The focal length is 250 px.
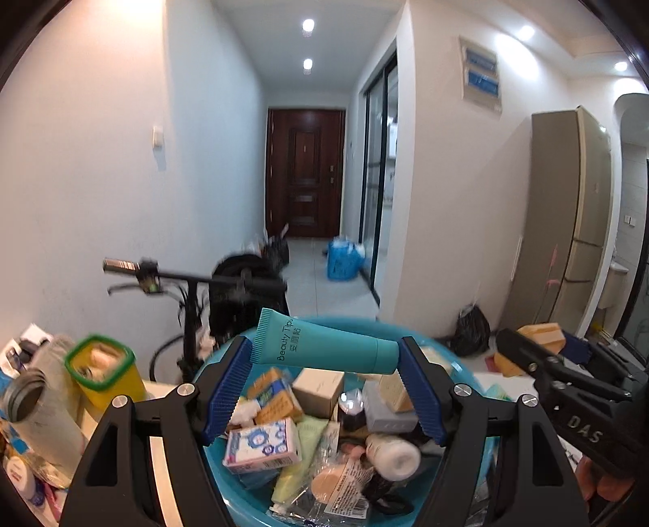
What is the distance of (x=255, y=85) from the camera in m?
2.290

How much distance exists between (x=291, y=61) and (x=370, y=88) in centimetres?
95.4

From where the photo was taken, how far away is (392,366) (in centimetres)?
10.7

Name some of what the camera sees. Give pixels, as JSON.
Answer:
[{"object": "basin", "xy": [213, 358]}]

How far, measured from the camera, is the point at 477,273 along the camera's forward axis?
1.428 metres

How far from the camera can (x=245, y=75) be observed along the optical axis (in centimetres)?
185.3

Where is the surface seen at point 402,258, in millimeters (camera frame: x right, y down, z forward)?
(449, -90, 1377)

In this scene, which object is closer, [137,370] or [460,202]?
[137,370]

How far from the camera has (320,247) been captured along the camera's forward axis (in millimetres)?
3686

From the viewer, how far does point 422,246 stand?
1.344m

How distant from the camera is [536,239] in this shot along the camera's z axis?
1195mm

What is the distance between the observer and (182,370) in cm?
57.4

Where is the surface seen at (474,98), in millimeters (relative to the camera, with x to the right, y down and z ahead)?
(891, -1041, 1003)

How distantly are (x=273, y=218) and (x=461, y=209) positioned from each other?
120.88 inches

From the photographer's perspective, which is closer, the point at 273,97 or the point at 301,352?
the point at 301,352

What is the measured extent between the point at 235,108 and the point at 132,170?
4.991 feet

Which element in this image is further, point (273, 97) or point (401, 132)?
point (273, 97)

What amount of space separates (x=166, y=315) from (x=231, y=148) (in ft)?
5.068
